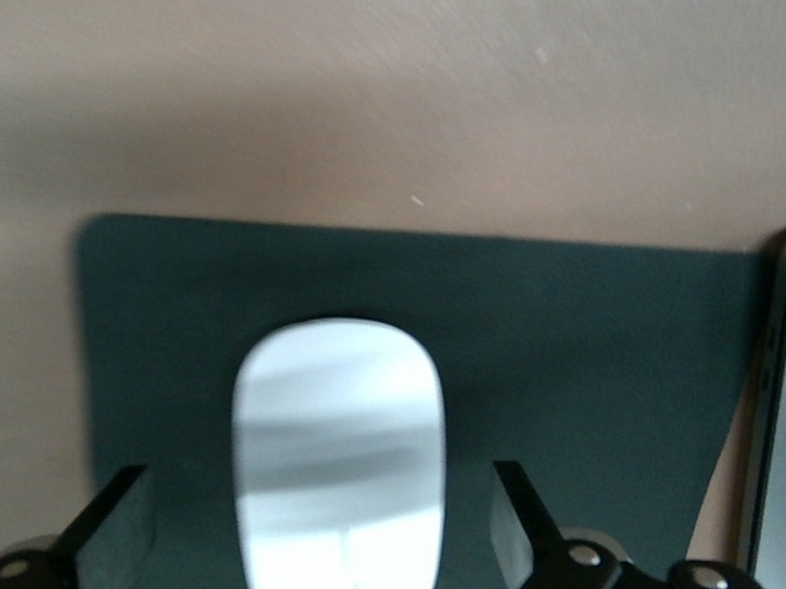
Operator question: is the phone seen at (783, 532) to the gripper's left in this view? (yes/no) No
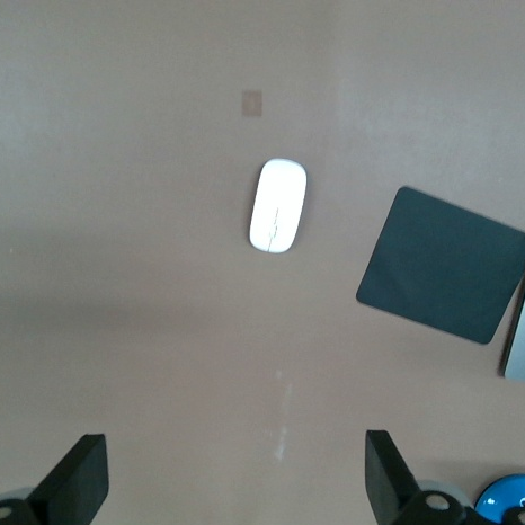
Operator question: is the mouse seen at (283, 179) to the gripper's left in this view? (yes/no) No
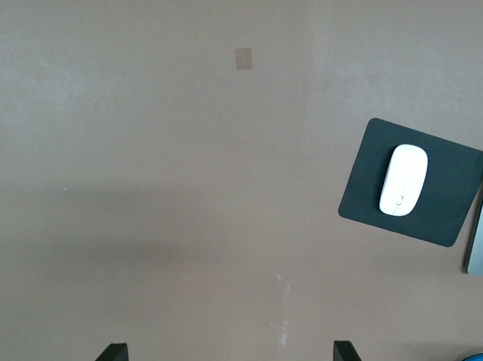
Operator question: is the mouse seen at (405, 176) to the gripper's left in this view? (yes/no) No
